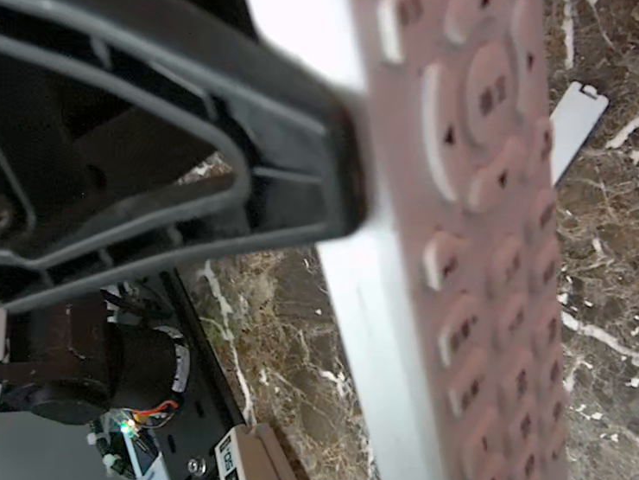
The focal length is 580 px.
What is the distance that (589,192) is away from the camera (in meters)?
0.32

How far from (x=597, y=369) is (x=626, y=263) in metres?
0.05

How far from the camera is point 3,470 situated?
2.184 feet

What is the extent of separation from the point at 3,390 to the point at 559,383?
0.37 m

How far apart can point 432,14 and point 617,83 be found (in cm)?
30.3

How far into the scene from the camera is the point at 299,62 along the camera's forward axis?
0.06 metres

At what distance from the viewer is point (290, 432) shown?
0.41 metres

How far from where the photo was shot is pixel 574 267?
1.017 ft

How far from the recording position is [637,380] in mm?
278

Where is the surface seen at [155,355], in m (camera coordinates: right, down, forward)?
(-0.128, 0.087, 0.469)

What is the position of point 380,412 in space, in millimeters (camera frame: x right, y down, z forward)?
(9, 23, 82)

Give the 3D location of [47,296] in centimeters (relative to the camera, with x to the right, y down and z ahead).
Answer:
(-4.4, 0.9, 9.7)

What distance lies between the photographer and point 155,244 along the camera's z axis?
0.08 m

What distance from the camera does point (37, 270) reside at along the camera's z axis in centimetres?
9.3

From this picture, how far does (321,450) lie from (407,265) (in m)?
0.35

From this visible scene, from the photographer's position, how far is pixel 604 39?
1.075ft

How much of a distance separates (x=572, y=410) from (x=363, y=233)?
27.3 cm
